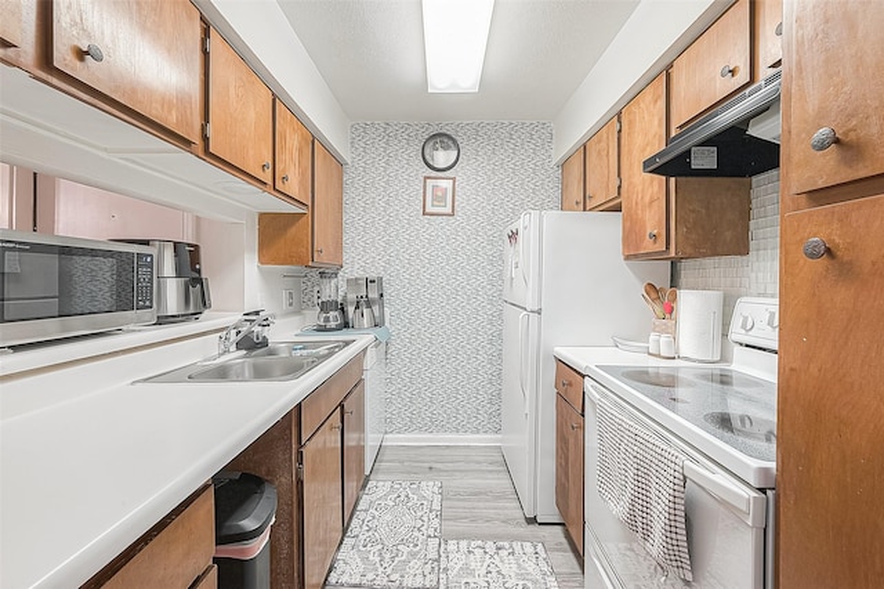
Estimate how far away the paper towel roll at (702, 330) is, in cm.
187.9
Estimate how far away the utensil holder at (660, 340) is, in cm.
205.5
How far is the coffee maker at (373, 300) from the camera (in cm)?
327.1
